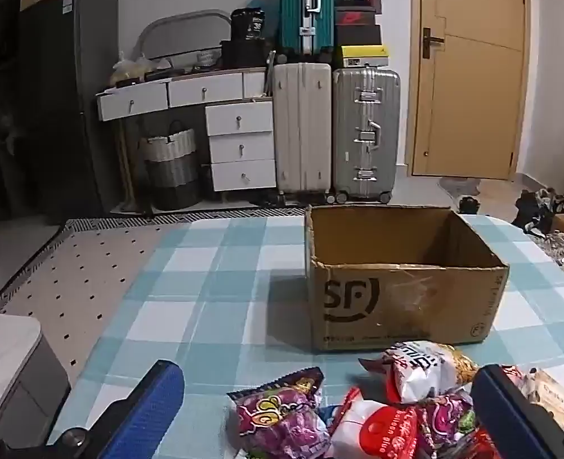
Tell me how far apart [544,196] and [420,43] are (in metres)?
1.278

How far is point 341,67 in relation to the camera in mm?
1702

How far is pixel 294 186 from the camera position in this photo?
1.902 m

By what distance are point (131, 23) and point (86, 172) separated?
103.6 centimetres

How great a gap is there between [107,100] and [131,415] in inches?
77.83

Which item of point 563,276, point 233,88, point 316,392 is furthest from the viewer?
point 233,88

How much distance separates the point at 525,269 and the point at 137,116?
2111 millimetres

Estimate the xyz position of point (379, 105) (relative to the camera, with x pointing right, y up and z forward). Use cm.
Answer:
(48.2, 64.7, 165.8)

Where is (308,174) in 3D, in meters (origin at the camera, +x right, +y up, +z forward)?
(0.141, 0.300, 1.865)

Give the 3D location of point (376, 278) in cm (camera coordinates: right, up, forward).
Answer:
(8.5, -4.4, 30.3)

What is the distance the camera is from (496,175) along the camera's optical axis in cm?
233.3

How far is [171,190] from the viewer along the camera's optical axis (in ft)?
6.309

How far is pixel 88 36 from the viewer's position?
5.106ft

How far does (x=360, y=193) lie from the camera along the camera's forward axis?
186.8 centimetres

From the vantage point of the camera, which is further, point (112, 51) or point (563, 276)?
point (112, 51)

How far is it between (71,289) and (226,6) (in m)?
1.810

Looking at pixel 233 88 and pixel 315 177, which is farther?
pixel 315 177

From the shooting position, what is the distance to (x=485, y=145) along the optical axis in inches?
88.07

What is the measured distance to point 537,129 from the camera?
2.028 m

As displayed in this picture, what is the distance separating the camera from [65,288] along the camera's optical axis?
4.334 ft

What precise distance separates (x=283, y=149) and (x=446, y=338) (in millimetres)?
1587

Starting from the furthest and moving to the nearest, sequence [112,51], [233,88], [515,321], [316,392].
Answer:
[112,51], [233,88], [515,321], [316,392]

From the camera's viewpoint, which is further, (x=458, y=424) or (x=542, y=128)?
(x=542, y=128)
